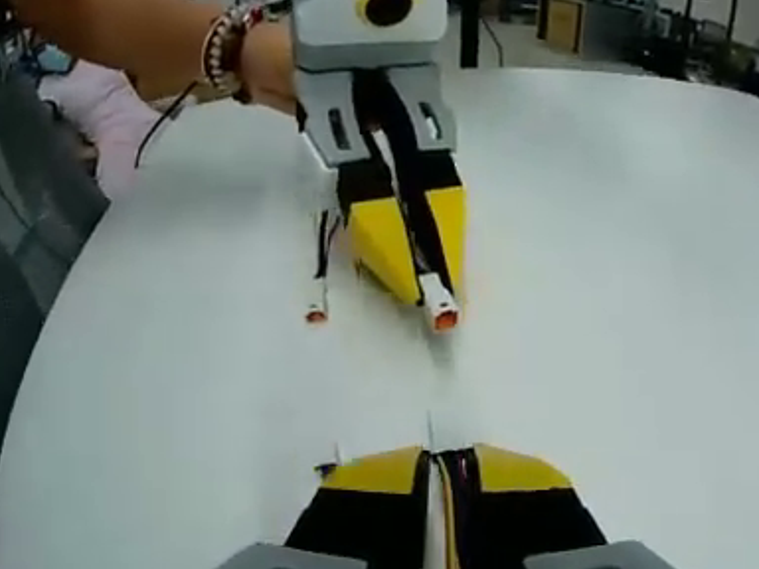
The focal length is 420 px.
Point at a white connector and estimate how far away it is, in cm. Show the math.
Position in the image: (437, 301)
Edge pixels: (428, 272), (449, 328)
Size in the image = √((449 − 428)² + (328 − 272)²) = 60 px
Real size ≈ 2.6 cm
Depth = focal length × real size ÷ size in the image = 420 × 2.6 ÷ 60 = 18.2 cm
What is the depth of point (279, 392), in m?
0.170
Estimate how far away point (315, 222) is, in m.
0.270
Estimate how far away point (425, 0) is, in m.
0.170
